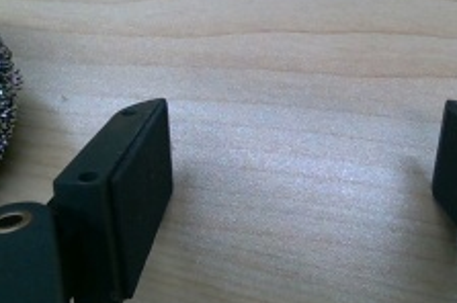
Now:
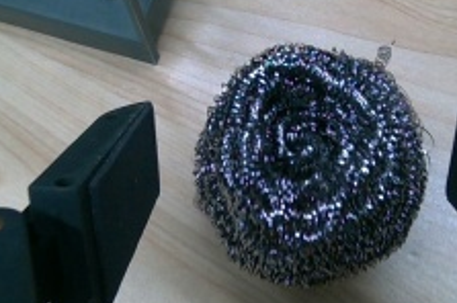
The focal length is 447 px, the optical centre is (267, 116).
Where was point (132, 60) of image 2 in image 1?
out of view
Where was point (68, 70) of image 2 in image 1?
out of view
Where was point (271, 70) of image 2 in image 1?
moved
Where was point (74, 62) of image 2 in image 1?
out of view
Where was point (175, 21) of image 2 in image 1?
out of view
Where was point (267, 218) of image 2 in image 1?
out of view
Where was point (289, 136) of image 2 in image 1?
out of view
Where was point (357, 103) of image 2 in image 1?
out of view
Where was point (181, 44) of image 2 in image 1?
out of view
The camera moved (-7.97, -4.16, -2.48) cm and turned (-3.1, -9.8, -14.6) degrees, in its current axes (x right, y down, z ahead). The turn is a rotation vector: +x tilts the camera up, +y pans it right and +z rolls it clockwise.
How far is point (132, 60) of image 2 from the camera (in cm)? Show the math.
Match in image 1: out of view, so can't triangulate
Depth by eye ≈ 17.3 cm
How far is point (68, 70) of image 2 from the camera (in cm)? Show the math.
Match in image 1: out of view, so can't triangulate
Depth by eye ≈ 17.2 cm
